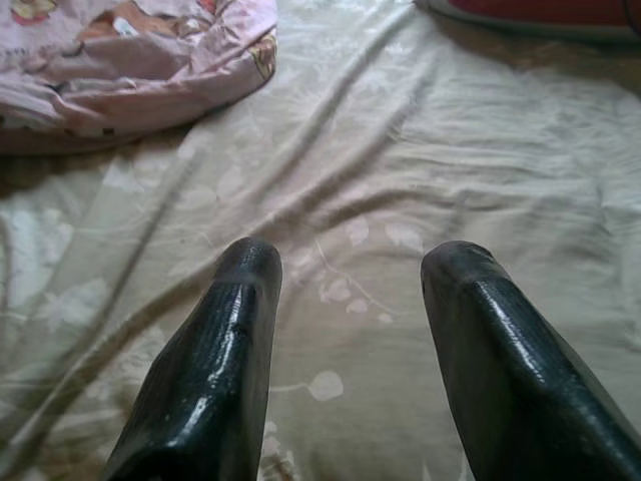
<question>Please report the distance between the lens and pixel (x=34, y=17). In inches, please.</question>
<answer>23.0 in</answer>
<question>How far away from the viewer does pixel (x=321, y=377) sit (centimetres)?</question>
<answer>27.0 cm</answer>
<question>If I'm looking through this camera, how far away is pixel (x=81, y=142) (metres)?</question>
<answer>0.399 m</answer>
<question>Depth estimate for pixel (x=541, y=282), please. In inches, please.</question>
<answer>12.8 in</answer>
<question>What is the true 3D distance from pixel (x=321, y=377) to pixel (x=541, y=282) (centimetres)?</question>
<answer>19.8 cm</answer>
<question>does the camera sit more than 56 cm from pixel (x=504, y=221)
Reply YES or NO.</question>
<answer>NO</answer>
